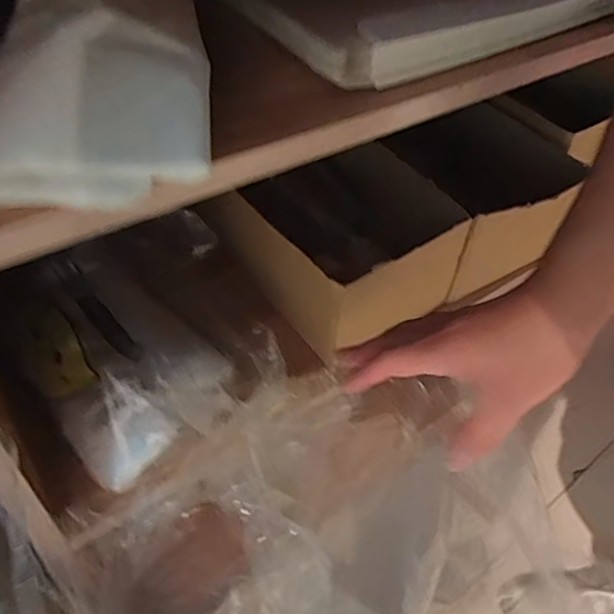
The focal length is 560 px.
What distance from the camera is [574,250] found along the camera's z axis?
0.307 m

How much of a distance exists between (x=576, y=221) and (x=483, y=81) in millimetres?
99

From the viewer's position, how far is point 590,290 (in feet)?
0.989

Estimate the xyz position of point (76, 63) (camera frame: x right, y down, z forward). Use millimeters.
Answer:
(-95, -100, 226)

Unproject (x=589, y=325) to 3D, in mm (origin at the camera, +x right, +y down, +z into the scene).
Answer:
(153, 10, 305)

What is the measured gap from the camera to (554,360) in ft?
1.017

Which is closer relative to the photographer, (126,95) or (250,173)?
(126,95)

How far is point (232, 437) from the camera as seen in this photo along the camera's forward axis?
445mm

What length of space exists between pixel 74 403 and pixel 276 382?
0.151 m

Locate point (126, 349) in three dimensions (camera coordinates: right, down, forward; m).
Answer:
(-0.129, 0.030, 0.407)

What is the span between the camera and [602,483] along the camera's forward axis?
942 mm

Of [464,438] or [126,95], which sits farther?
[464,438]

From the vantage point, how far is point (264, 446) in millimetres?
461

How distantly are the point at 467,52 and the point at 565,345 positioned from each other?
0.588ft

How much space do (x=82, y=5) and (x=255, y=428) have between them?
0.319 meters

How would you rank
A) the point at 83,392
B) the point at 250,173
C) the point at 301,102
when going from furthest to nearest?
the point at 83,392, the point at 301,102, the point at 250,173

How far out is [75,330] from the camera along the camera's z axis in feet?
1.434

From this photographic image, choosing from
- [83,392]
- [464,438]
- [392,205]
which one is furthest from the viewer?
[392,205]

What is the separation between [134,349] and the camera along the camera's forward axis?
0.405m

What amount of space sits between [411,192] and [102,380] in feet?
1.235

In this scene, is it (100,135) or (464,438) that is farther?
(464,438)

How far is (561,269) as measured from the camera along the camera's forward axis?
31.0 cm

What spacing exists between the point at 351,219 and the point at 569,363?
33.5 centimetres
